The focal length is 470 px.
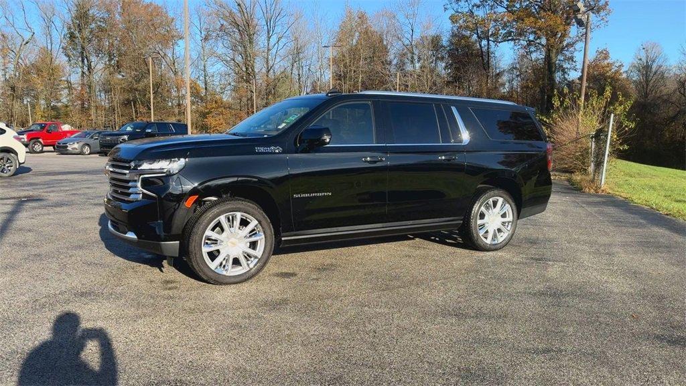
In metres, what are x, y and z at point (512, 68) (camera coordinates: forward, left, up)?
(50.56, -18.41, 13.54)

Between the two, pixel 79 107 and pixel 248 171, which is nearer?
pixel 248 171

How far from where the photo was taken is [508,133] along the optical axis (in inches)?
244

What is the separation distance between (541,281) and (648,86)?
61914 millimetres

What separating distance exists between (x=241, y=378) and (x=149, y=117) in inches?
2106

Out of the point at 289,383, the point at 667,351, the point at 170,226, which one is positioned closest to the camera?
the point at 289,383

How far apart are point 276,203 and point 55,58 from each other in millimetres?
58133

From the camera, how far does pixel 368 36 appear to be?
49.1 meters

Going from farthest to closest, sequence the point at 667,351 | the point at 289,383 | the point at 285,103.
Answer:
the point at 285,103, the point at 667,351, the point at 289,383

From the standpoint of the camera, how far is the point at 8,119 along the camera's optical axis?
50.8 meters

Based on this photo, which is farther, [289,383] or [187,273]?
[187,273]

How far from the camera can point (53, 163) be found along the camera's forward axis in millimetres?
18703

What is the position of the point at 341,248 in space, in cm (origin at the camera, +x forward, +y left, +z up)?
(589, 1, -70)

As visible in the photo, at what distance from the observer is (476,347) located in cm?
331

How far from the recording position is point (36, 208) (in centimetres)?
814

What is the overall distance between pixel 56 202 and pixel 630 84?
57.1 metres

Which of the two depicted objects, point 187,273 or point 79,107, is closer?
point 187,273

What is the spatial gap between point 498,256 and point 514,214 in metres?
0.74

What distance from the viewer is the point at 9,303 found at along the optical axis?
153 inches

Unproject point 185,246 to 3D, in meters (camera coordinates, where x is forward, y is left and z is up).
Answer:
(4.27, 1.44, -0.49)

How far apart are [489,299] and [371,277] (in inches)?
46.7

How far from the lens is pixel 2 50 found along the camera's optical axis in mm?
48812

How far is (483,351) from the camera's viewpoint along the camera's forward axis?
3.25m
